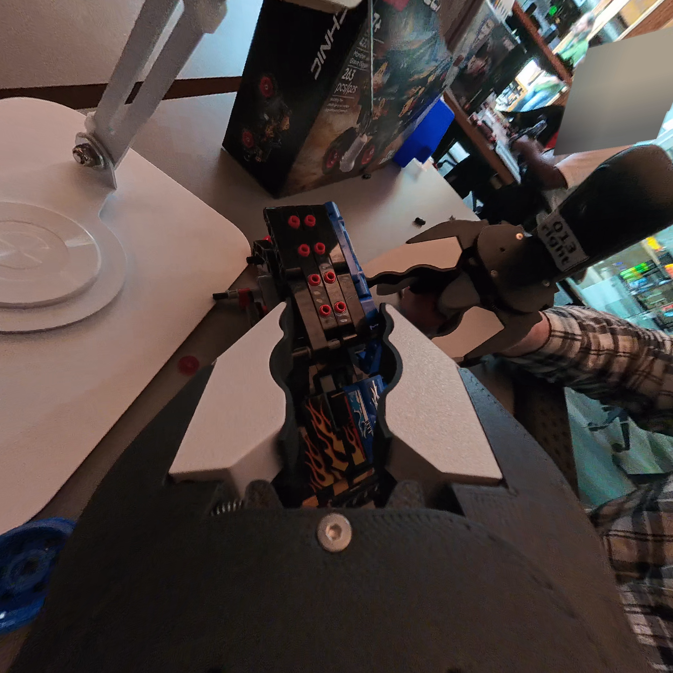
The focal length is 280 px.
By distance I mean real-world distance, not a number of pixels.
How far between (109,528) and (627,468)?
11.266ft

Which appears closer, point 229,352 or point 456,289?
point 229,352

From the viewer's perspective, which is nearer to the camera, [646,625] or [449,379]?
[449,379]

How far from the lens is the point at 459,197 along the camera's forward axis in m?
0.592

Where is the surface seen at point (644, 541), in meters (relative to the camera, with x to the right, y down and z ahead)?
(0.307, 0.204, 0.281)

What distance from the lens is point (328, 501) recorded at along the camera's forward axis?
0.123 metres

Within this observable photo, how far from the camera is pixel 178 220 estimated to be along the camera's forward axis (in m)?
0.206

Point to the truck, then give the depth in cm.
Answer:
[320,277], 14.0 cm

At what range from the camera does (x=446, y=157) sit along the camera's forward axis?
283.0 cm

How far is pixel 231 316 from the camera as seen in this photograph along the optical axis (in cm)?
20.1

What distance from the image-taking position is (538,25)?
6.009ft

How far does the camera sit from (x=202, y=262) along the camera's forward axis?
0.666ft

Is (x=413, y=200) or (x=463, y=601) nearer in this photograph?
(x=463, y=601)

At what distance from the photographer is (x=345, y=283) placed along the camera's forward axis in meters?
0.142

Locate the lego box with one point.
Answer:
[327, 102]

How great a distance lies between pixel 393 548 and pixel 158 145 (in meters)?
0.302

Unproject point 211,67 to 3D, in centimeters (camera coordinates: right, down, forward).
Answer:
(-13.7, -29.5, 30.9)

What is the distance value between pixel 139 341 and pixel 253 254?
0.273 feet

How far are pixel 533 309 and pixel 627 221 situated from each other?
7.0 centimetres
